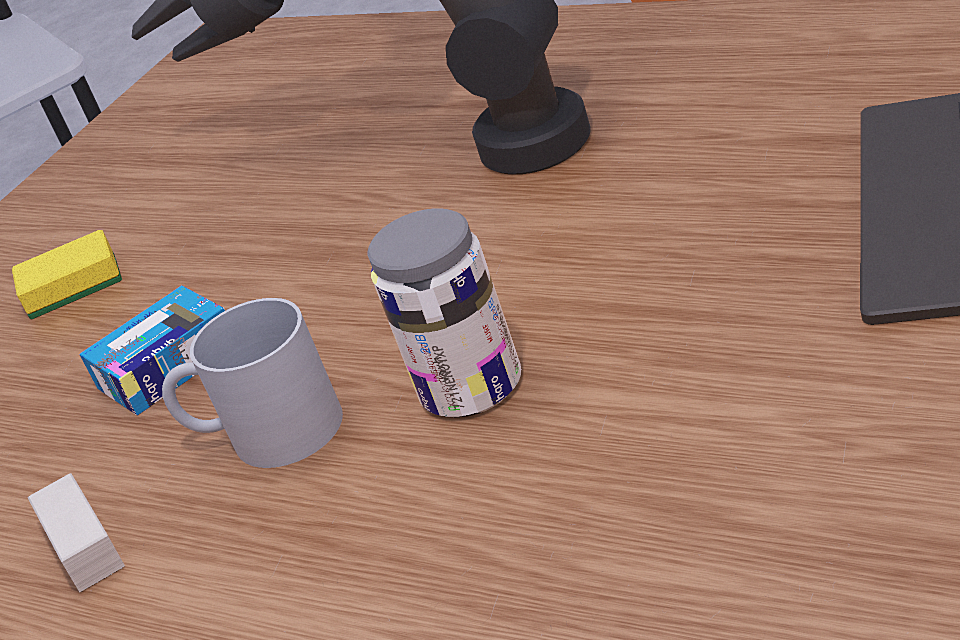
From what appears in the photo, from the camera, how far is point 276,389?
1183mm

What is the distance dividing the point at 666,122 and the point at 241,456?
52.3cm

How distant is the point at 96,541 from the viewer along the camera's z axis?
3.783 feet

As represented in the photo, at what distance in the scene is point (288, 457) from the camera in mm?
1216

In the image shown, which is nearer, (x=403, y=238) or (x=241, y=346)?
(x=403, y=238)

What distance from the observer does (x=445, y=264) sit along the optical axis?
1130 mm

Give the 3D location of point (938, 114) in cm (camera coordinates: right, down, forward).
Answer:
(38.6, -17.3, 133.8)

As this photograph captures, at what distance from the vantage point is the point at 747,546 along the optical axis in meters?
1.013

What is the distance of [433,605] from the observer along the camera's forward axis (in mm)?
1050

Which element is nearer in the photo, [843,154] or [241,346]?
[241,346]

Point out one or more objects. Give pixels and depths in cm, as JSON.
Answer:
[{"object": "jar", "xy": [444, 312], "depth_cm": 114.4}, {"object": "box", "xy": [149, 349], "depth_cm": 133.5}]

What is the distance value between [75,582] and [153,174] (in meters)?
0.648

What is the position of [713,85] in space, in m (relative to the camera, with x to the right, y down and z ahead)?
(0.222, -0.223, 1.513)

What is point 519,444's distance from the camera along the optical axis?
116.0cm

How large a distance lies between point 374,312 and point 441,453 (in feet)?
0.717

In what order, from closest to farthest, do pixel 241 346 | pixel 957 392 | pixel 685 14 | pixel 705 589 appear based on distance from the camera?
pixel 705 589
pixel 957 392
pixel 241 346
pixel 685 14

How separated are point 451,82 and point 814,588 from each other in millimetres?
854

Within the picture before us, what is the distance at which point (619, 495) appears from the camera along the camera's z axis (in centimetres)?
108.6
